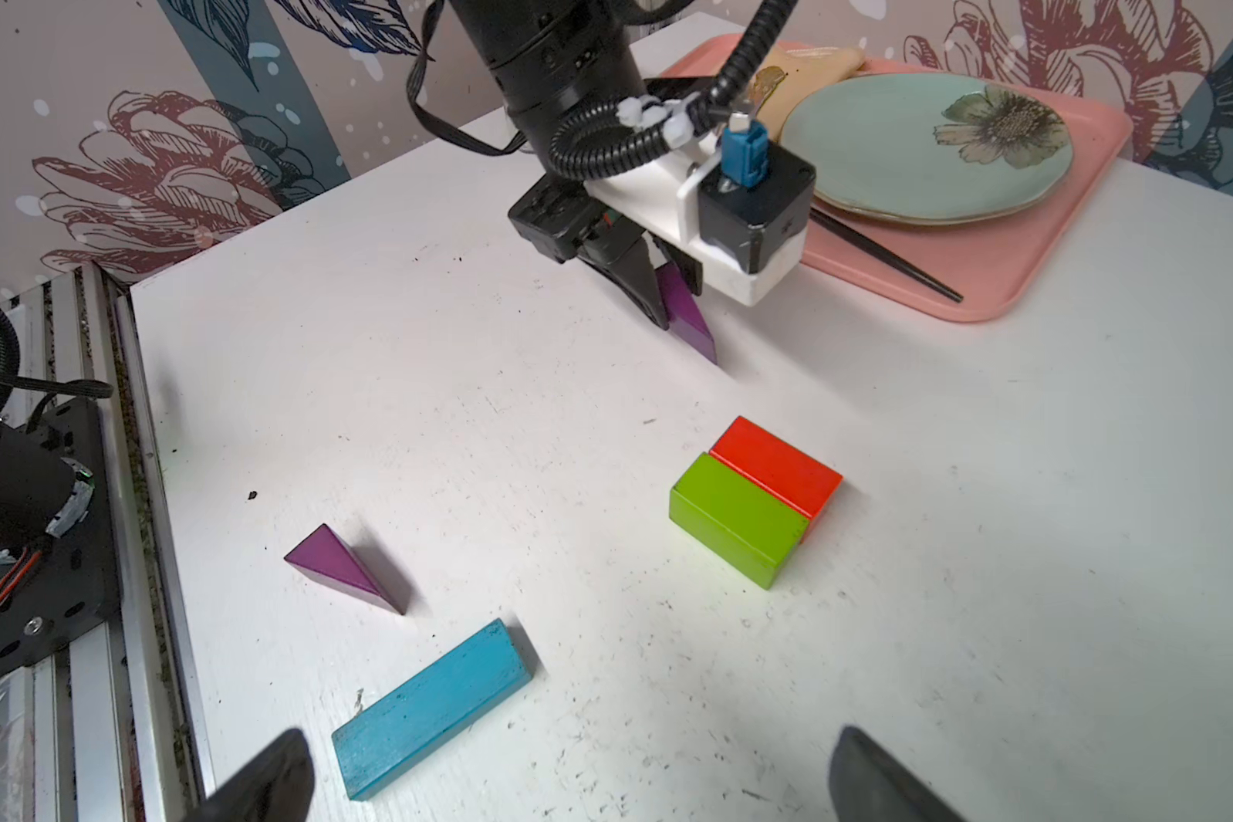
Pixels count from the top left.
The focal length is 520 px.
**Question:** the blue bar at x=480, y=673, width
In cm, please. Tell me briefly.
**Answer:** The blue bar at x=480, y=673: about 3.2 centimeters.

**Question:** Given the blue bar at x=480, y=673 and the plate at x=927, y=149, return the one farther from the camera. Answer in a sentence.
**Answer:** The plate is further.

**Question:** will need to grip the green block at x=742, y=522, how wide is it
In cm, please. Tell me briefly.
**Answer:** Best guess: 3.7 centimeters.

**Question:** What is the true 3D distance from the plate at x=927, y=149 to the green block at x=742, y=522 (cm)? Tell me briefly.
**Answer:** roughly 36.5 centimeters

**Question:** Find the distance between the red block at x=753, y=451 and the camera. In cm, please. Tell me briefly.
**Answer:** Roughly 26.8 centimeters.

